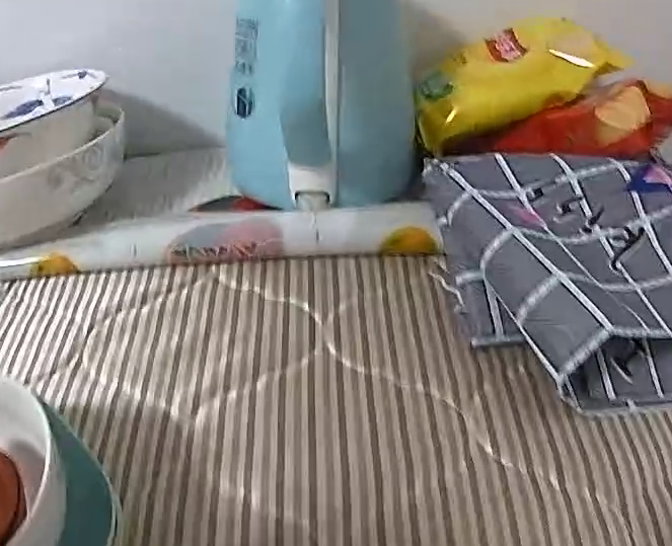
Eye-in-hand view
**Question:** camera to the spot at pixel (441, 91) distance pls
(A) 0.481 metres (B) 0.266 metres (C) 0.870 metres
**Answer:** (A)

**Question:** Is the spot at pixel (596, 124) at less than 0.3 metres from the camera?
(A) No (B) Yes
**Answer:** (A)

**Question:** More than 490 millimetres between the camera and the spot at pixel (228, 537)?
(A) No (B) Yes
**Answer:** (A)

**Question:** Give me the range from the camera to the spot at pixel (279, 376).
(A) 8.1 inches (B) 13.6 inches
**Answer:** (B)

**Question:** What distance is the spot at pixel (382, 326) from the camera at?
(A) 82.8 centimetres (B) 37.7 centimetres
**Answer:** (B)

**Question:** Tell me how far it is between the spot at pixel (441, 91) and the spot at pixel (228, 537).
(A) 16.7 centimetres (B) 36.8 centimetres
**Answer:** (B)

